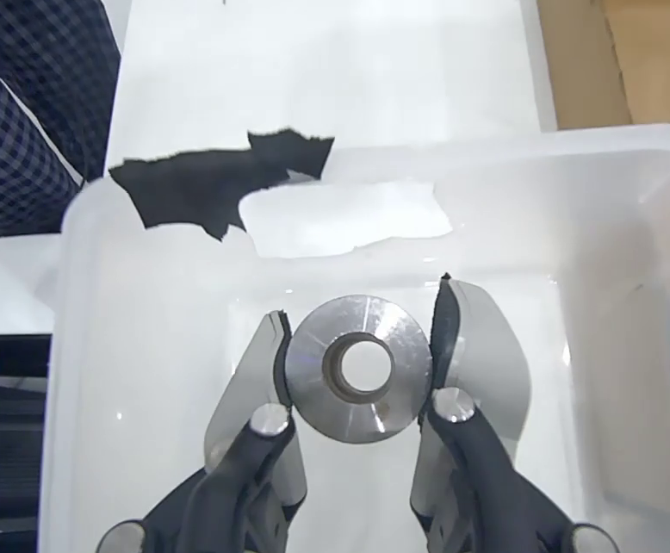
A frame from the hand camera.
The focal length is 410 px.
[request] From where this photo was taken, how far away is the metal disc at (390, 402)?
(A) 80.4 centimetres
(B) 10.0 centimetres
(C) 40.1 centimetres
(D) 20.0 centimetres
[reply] B
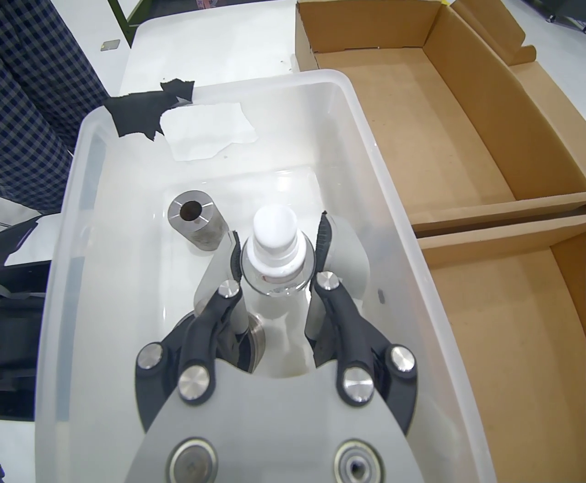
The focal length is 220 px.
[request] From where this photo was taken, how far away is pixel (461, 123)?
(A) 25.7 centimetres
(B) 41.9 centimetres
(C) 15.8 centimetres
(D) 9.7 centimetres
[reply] A
